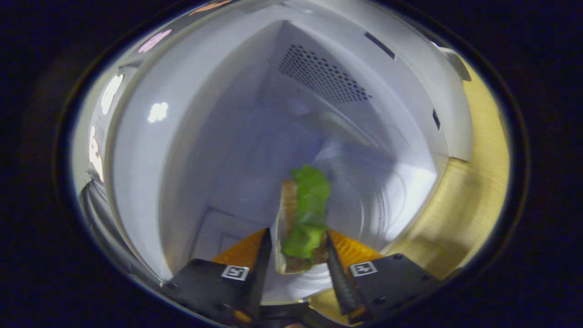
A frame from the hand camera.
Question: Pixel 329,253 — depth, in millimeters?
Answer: Roughly 92 millimeters.

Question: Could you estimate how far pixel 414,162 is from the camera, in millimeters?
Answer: Roughly 115 millimeters.

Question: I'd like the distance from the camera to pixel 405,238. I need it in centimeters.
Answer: Roughly 12.1 centimeters.

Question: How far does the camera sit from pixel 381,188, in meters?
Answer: Roughly 0.141 meters.

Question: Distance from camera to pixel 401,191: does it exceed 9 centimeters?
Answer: Yes.

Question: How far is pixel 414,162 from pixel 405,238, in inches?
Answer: Roughly 4.3 inches.

